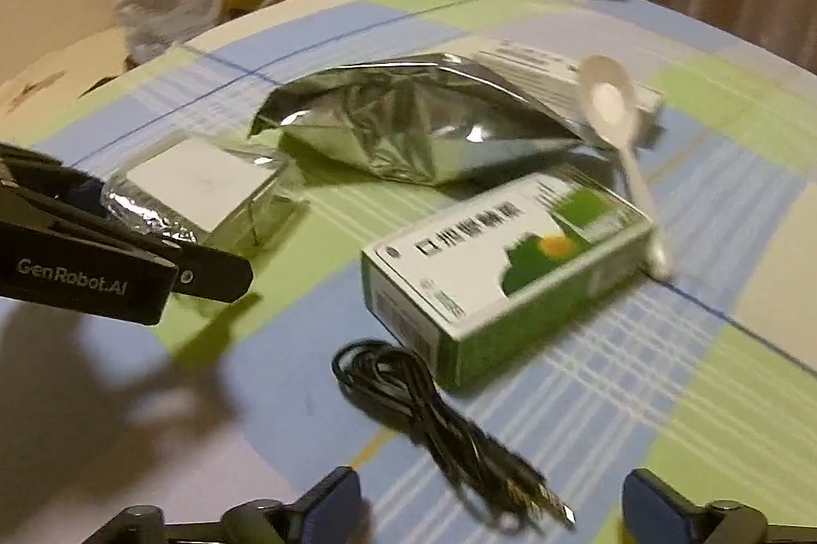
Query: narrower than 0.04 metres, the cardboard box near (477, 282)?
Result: nope
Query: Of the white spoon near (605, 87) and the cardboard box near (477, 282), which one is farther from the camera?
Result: white spoon
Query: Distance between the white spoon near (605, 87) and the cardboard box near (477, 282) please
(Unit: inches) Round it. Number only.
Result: 7
